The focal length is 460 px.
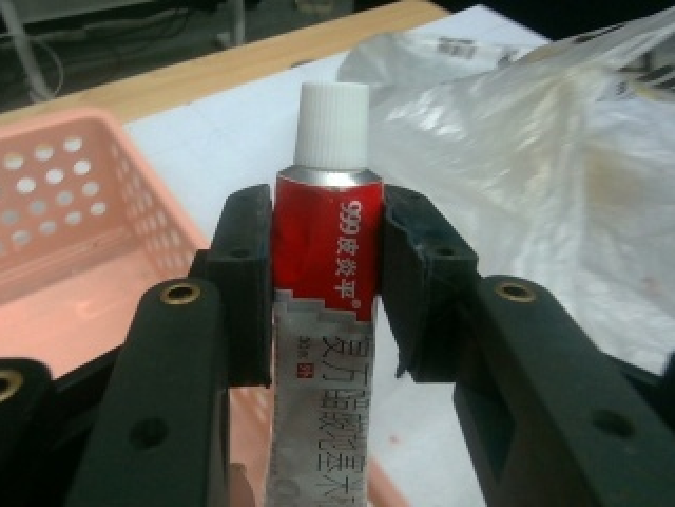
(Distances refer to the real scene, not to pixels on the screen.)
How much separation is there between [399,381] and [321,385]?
0.153 metres

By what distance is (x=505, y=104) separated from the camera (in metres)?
0.427

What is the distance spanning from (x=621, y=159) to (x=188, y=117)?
0.361 metres

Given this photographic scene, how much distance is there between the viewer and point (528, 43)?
0.531 metres

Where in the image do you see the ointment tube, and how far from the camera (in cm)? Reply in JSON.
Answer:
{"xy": [325, 271], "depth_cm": 9.8}

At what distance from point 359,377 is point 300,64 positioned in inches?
16.78

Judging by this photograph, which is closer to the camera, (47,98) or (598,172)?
(598,172)

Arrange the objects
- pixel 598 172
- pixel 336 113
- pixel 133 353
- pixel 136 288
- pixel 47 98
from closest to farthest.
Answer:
pixel 133 353 < pixel 336 113 < pixel 136 288 < pixel 598 172 < pixel 47 98

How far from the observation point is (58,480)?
5.8 centimetres

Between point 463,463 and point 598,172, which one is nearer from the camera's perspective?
point 463,463

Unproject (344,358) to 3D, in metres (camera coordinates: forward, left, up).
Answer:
(0.101, -0.001, -0.023)

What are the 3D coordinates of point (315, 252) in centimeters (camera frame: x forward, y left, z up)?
(9.6, 0.5, 0.0)

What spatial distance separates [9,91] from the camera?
4.740 feet

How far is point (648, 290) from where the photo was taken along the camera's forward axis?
1.010 ft

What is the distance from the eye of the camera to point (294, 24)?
2.009 m

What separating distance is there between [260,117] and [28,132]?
0.198 metres

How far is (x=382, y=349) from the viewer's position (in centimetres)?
25.7

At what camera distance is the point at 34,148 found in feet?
0.732
